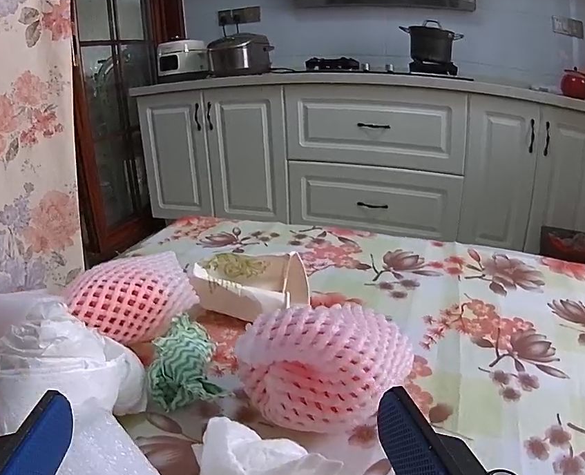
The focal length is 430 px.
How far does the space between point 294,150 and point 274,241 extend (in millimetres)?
1329

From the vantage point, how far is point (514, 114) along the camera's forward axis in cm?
141.9

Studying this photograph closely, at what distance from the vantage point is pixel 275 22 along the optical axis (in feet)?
6.920

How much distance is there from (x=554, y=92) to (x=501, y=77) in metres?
0.329

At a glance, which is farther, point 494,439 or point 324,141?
point 324,141

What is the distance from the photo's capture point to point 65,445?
0.094m

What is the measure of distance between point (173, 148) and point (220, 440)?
194.8 cm

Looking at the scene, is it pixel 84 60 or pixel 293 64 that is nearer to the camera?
pixel 84 60

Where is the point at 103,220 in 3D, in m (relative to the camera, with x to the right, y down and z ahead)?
(-0.952, -0.101, 2.021)

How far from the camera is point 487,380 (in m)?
0.275

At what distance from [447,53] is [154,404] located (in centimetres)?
183.8

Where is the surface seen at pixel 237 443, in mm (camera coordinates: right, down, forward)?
(-24, 96, 182)

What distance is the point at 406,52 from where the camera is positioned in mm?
1936

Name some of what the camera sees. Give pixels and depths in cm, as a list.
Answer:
- counter (500, 90): 139.2 cm

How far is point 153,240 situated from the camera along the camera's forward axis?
1.726ft

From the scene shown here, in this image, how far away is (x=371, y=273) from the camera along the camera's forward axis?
0.428 m

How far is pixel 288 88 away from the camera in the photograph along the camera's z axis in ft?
5.549

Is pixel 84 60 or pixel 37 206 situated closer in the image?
pixel 37 206
